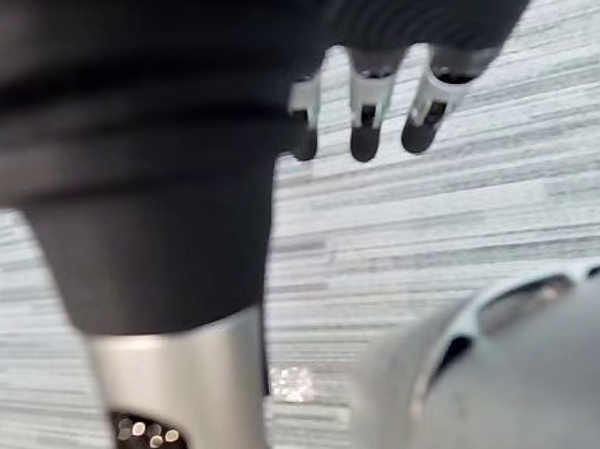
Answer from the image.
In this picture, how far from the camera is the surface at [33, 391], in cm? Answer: The camera sees the surface at [33, 391] at a depth of 73.2 centimetres.
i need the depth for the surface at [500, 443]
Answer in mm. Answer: Looking through the camera, the surface at [500, 443] is about 162 millimetres away.
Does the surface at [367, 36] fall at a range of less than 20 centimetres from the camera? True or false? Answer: True
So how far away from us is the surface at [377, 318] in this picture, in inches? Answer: From where the picture was taken, the surface at [377, 318] is about 19.3 inches away.
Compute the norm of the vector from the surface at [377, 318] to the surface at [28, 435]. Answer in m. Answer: As the crow flies, the surface at [377, 318] to the surface at [28, 435] is 0.722 metres.
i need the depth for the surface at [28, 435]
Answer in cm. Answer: From where the picture was taken, the surface at [28, 435] is about 71.5 centimetres away.
